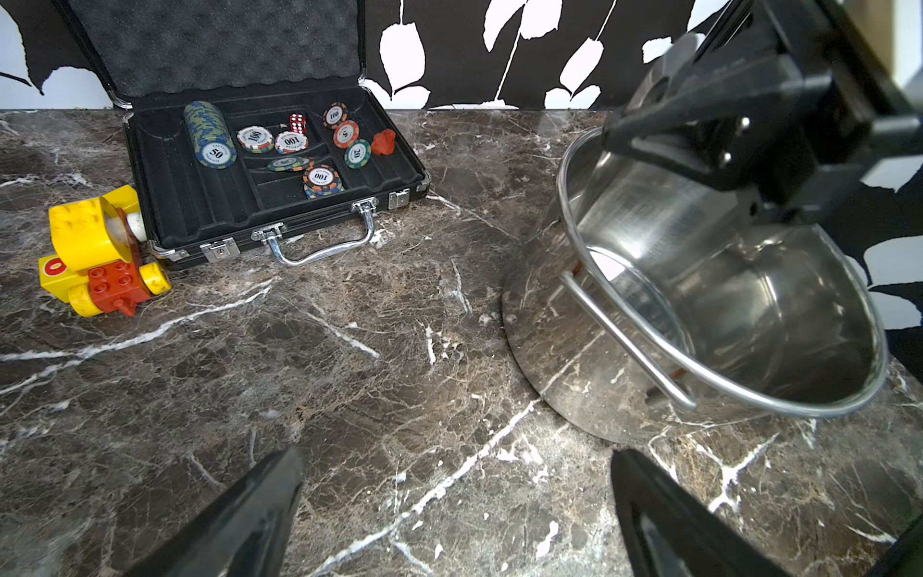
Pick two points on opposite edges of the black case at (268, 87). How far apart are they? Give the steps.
Physical size ≈ 30.4 cm
Edges: (126, 141), (364, 52)
Size in the image = √((364 - 126)² + (141 - 52)²) = 254 px
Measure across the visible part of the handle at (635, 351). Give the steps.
Physical size ≈ 11.0 cm
Edges: (560, 274), (692, 409)
Size in the image = √((692 - 560)² + (409 - 274)²) = 189 px
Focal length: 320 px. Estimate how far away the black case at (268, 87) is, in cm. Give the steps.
Distance = focal length · physical size / size in the image = 320 · 30.4 / 254 = 38.3 cm
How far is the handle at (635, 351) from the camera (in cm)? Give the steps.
Distance = focal length · physical size / size in the image = 320 · 11.0 / 189 = 18.6 cm
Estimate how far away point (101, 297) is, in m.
0.268
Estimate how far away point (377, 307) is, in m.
0.347
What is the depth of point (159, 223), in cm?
31.5
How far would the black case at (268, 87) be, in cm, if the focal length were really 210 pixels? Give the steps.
Distance = focal length · physical size / size in the image = 210 · 30.4 / 254 = 25.1 cm
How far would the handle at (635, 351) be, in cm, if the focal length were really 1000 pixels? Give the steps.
Distance = focal length · physical size / size in the image = 1000 · 11.0 / 189 = 58.2 cm
